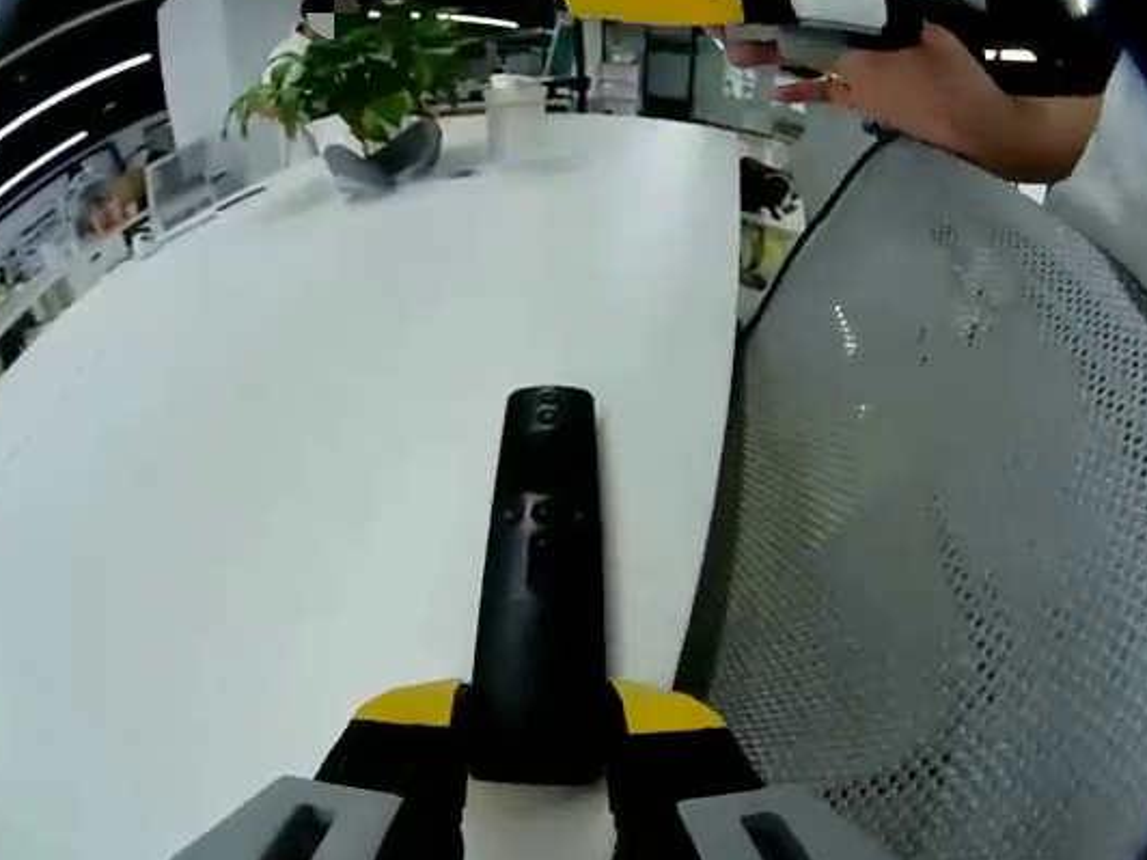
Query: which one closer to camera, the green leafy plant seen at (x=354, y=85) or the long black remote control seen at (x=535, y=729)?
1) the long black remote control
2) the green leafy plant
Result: 1) the long black remote control
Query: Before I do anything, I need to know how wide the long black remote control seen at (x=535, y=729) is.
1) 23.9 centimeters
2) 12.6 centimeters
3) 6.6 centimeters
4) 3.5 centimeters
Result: 4) 3.5 centimeters
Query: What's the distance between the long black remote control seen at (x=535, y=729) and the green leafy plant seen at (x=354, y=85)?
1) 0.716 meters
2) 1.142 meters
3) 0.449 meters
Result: 1) 0.716 meters
